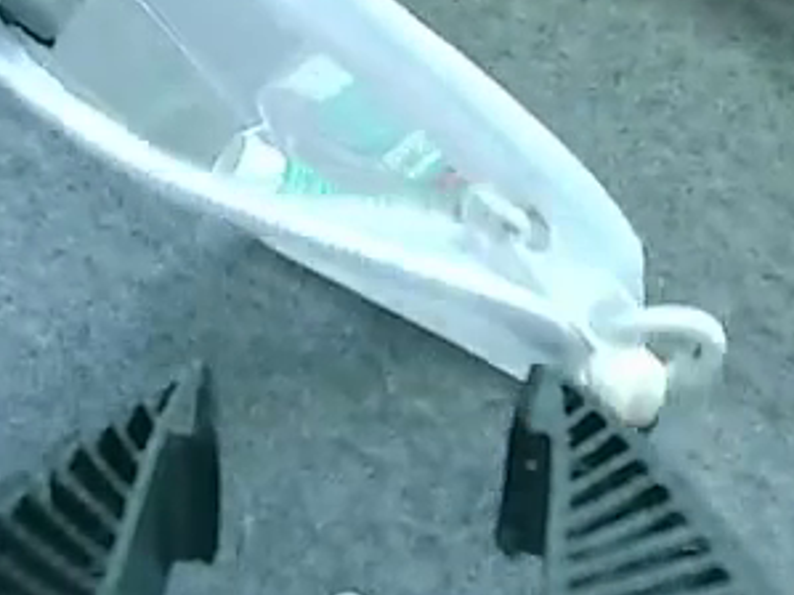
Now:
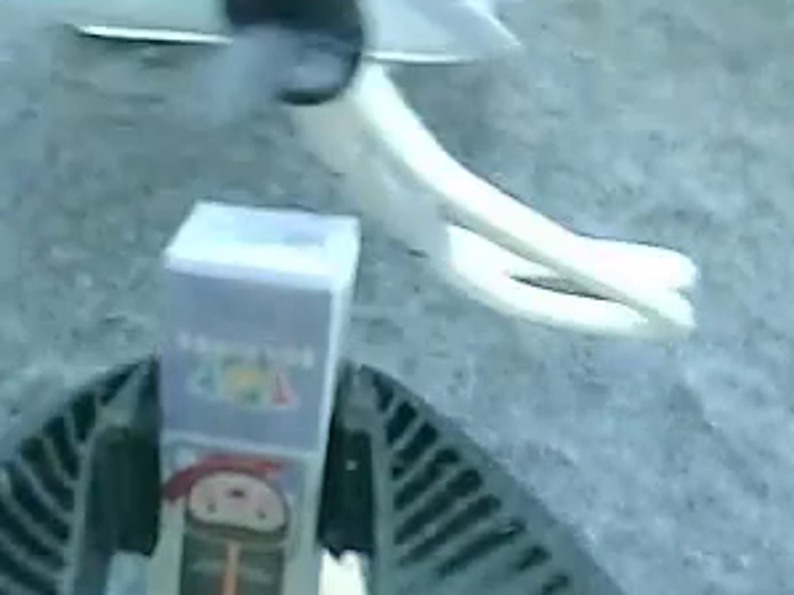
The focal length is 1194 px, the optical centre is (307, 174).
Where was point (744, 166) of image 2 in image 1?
[760, 501]
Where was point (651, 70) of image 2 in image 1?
[705, 402]
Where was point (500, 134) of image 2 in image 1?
hidden
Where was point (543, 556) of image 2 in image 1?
on the gripper
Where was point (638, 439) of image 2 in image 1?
out of view
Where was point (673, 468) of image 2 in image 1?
out of view
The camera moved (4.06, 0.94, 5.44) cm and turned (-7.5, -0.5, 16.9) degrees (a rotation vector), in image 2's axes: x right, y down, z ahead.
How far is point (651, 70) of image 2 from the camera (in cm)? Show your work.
Match in image 1: (705, 402)
Lens distortion: small
Without the rotation = (705, 402) rotated by (7.5, 0.5, -16.9) degrees = (739, 120)
Parallax in x = 739 - 651 = 88 px
Pixels from centre = 739 - 307 = 432 px
Depth = (focal length · move right - pixels from centre · move ahead) / parallax = (1194 · 4.06 - 432 · 5.44) / 88 = (4847.64 - 2350.08) / 88 = 2497.56 / 88 = 28.4 cm
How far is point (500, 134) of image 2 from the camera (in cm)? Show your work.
Match in image 1: hidden, so can't triangulate
Depth by eye ≈ 28.7 cm
